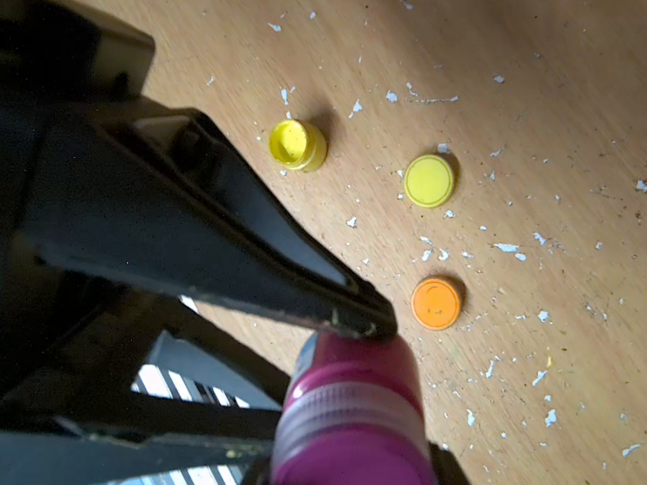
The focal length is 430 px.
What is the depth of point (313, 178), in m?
0.317
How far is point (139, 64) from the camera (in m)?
0.102
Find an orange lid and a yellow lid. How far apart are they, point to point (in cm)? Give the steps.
Orange lid: pixel (434, 299), depth ≈ 28.2 cm
Yellow lid: pixel (429, 175), depth ≈ 27.9 cm
Offset across the image ≈ 7.6 cm
Depth offset = 28.2 − 27.9 = 0.3 cm
Straight-line distance = √(offset across the image² + depth offset²) = √(7.6² + 0.3²) = 7.6 cm
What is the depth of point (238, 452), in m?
0.099
